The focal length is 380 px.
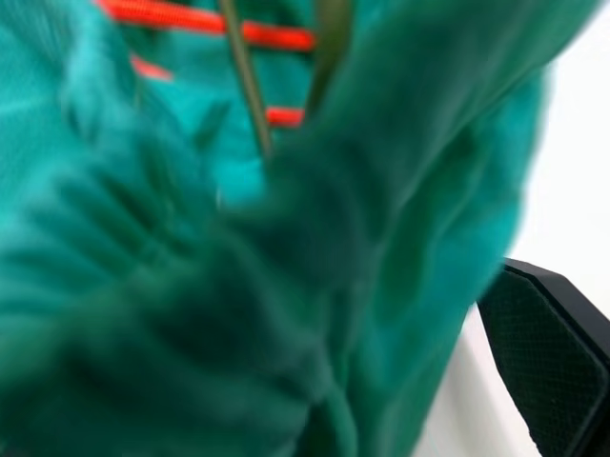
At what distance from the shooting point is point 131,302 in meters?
0.088

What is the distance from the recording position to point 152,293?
8.9 centimetres

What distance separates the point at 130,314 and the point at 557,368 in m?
0.089

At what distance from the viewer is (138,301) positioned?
3.49 inches

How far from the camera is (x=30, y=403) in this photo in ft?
0.261

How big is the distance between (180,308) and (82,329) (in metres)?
0.023

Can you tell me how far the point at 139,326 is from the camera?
8.7cm

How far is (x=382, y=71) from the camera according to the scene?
0.101m

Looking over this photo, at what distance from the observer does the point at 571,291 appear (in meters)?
0.073

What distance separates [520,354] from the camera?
0.254 feet

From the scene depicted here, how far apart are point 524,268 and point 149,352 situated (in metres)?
0.086

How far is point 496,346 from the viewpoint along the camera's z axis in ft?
0.278

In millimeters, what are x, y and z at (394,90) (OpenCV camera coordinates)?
(25, -37, 101)

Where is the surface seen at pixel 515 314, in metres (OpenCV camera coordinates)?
(0.046, 0.018, 0.081)

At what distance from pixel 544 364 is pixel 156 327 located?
0.082 metres

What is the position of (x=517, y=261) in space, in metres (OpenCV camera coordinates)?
(0.048, 0.007, 0.083)

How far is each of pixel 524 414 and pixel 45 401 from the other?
0.100 metres
